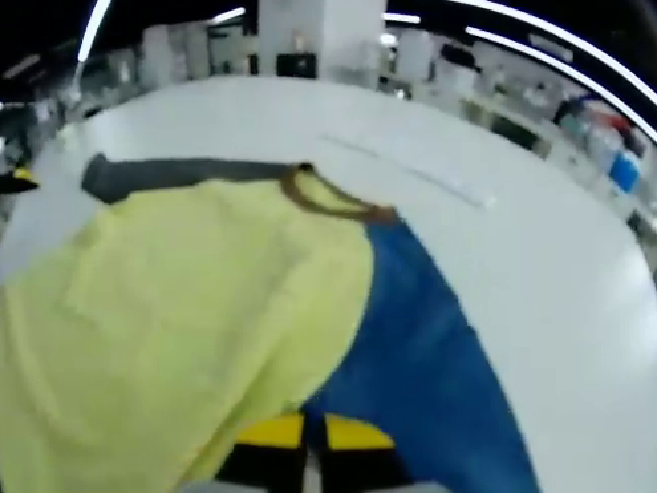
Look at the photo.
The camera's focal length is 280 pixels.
Compute the depth of the surface at [420, 294] in camera coordinates. (Unit: centimeters) Answer in JSON.
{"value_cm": 19.6}
How far is the surface at [217, 173] from where the picture was taken? (Unit: centimeters) Answer in JSON.
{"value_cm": 32.4}
Please give distance of the surface at [275, 118] from the blue sleeve near [442, 368]. (Unit: centimeters) Answer in JSON.
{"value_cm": 55.6}
The blue sleeve near [442, 368] is how far from the camera? (Unit: centimeters) Answer in JSON.
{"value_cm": 15.2}
What depth would a depth sensor at the camera report for the surface at [206, 257]? (Unit: centimeters) Answer in JSON.
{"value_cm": 20.9}
